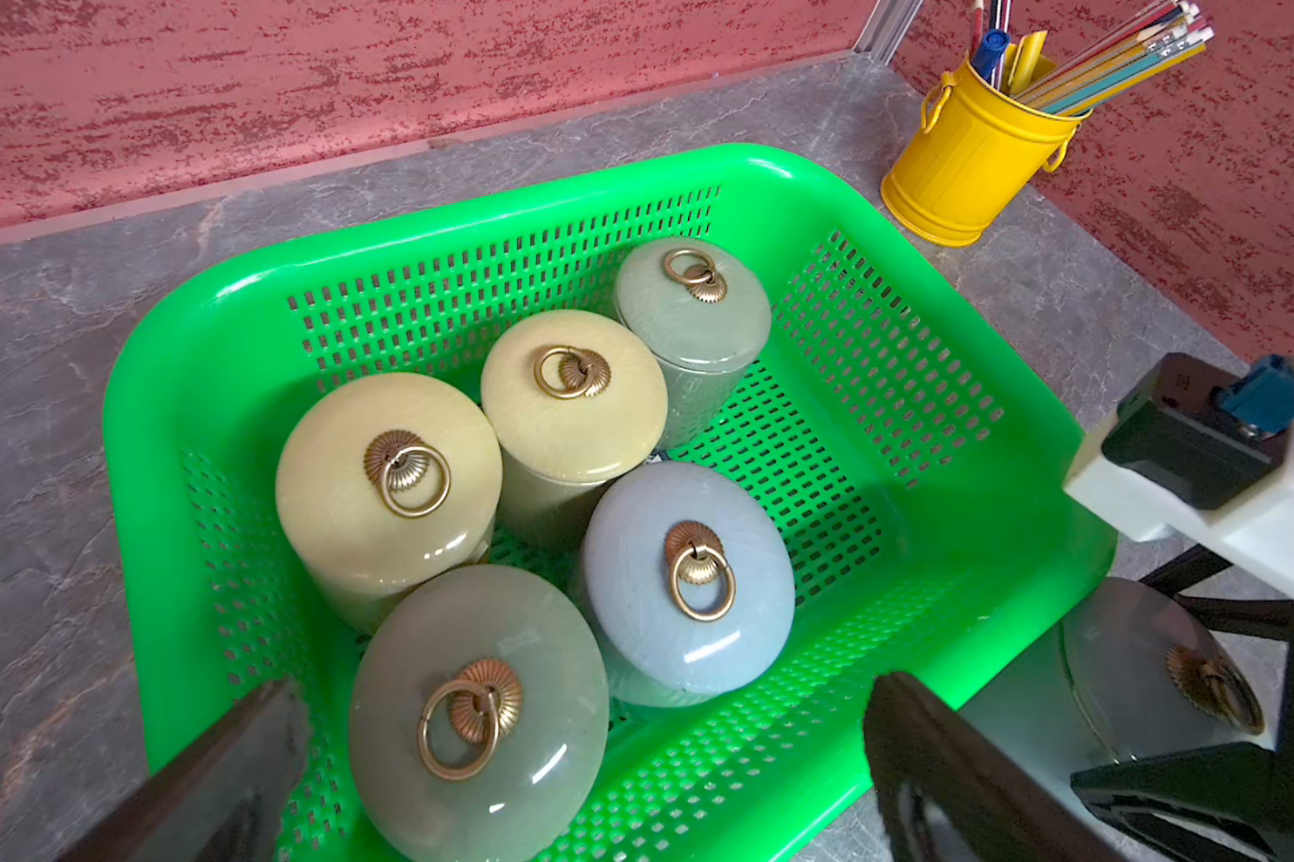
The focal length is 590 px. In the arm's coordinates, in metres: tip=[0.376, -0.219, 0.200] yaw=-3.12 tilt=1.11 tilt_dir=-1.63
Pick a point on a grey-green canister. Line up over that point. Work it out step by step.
Grey-green canister: pixel (476, 720)
Spot straight below the gripper: (529, 763)
Offset right in the picture ≈ -0.017 m
Offset up in the picture ≈ 0.009 m
Picture right, in the arm's axes = (cos(yaw), sin(yaw)) = (cos(-3.12), sin(-3.12)) = (-1.000, -0.022)
Picture up, in the arm's axes = (-sin(yaw), cos(yaw)) = (0.022, -1.000)
Move = offset right × picture right + offset up × picture up = -0.017 × (-1.000, -0.022) + 0.009 × (0.022, -1.000) = (0.017, -0.009) m
Target = tip + move = (0.376, -0.219) + (0.017, -0.009) = (0.393, -0.228) m
Length of the move = √(0.017² + (-0.009)²) = 0.019 m
Lined up before moving (within 0.02 m)? 0.019 < 0.02, so yes
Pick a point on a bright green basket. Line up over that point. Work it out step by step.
Bright green basket: pixel (442, 214)
Spot straight below the gripper: (529, 763)
Offset right in the picture ≈ -0.055 m
Offset up in the picture ≈ 0.207 m
Picture right, in the arm's axes = (cos(yaw), sin(yaw)) = (cos(-3.12), sin(-3.12)) = (-1.000, -0.022)
Picture up, in the arm's axes = (-sin(yaw), cos(yaw)) = (0.022, -1.000)
Move = offset right × picture right + offset up × picture up = -0.055 × (-1.000, -0.022) + 0.207 × (0.022, -1.000) = (0.060, -0.206) m
Target = tip + move = (0.376, -0.219) + (0.060, -0.206) = (0.436, -0.425) m
Length of the move = √(0.060² + (-0.206)²) = 0.215 m
Lined up before moving (within 0.02 m)? 0.215 ≥ 0.02, so no
